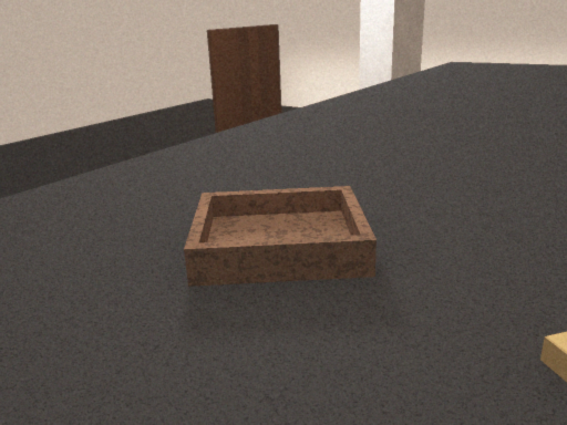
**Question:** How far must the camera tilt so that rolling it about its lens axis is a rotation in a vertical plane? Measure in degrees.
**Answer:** Approx. 22 deg

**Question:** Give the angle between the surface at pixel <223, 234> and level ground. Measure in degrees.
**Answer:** Approx. 0 deg

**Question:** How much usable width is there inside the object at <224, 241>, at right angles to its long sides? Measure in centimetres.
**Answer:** Approx. 6.9 centimeters

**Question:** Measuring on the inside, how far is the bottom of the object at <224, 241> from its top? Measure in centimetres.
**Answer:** Approx. 1.4 centimeters

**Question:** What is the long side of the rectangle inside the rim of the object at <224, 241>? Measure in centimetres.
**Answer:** Approx. 8.2 centimeters

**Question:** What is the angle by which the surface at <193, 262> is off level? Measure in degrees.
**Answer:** Approx. 90 deg

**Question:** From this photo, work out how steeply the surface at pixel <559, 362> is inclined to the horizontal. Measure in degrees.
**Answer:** Approx. 90 deg

